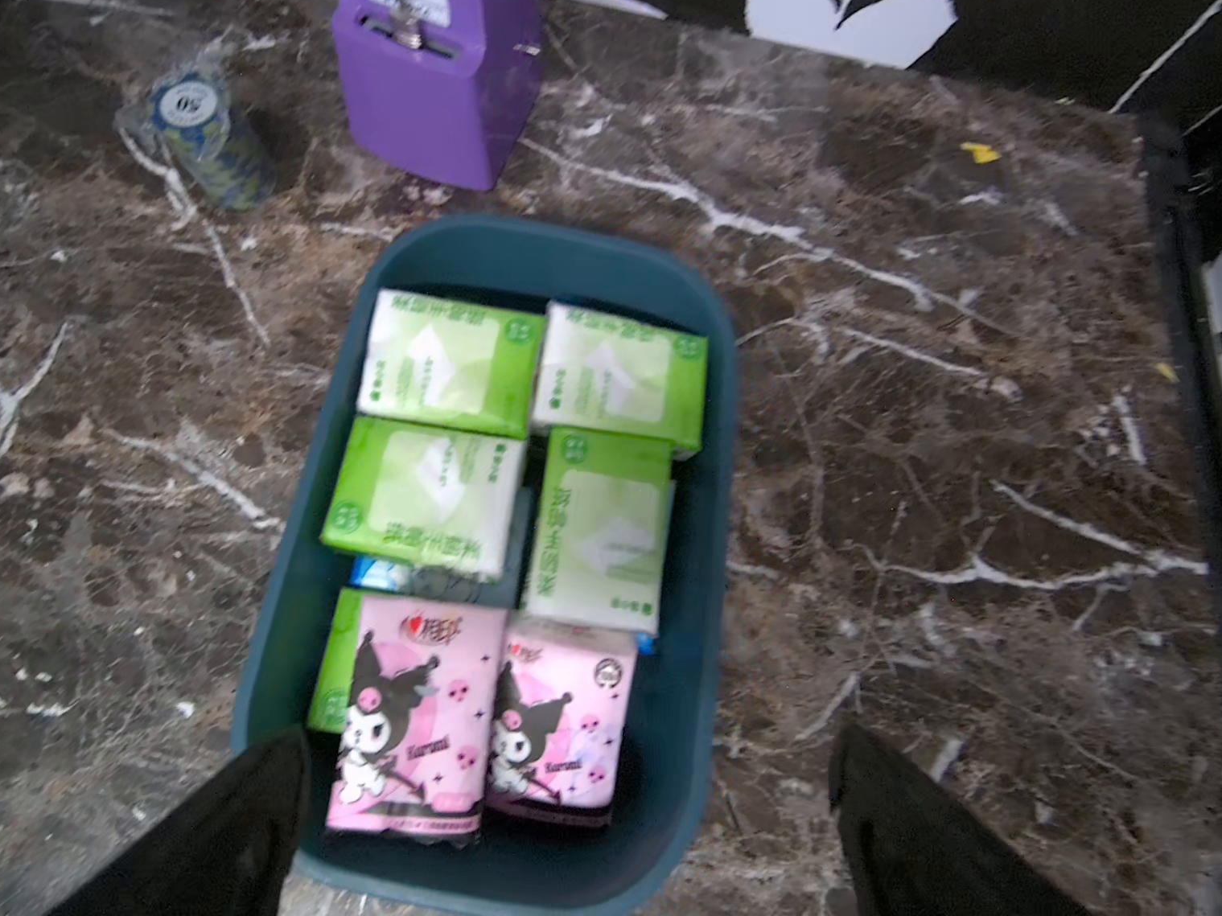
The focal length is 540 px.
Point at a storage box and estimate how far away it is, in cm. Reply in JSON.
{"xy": [275, 619], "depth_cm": 19.6}
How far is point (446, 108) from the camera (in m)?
0.282
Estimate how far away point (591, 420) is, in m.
0.226
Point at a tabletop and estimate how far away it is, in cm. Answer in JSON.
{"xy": [48, 452], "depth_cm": 26.9}
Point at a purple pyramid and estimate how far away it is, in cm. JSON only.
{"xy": [434, 102], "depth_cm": 28.0}
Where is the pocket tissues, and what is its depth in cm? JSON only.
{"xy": [450, 359], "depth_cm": 22.6}
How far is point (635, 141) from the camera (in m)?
0.346
